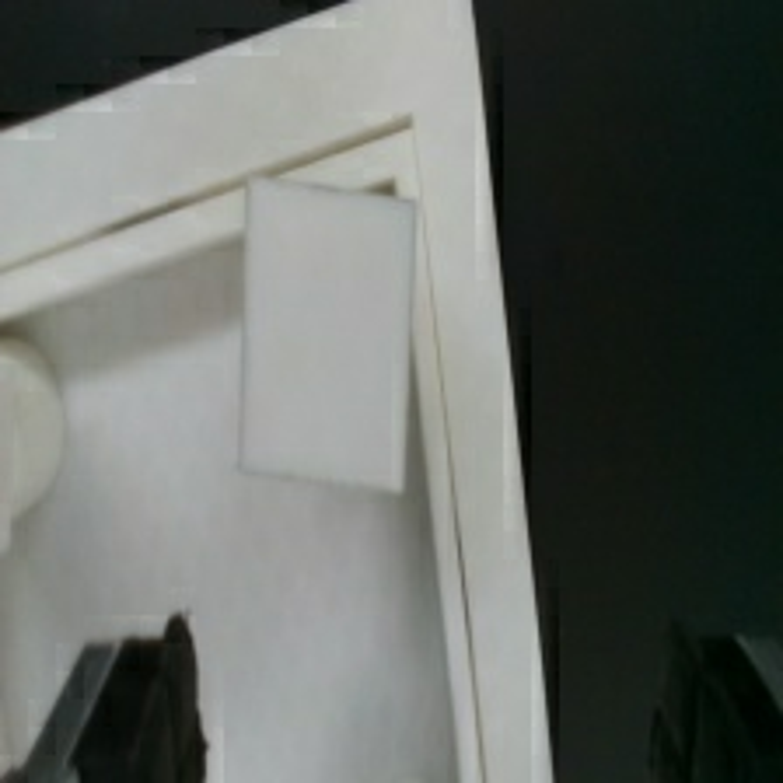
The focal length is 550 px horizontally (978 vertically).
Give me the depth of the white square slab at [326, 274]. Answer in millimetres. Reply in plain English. Seen from the camera, the white square slab at [326, 274] lies at a depth of 101 mm.
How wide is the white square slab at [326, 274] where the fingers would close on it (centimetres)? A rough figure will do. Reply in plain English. Edge to edge, the white square slab at [326, 274] spans 3 cm.
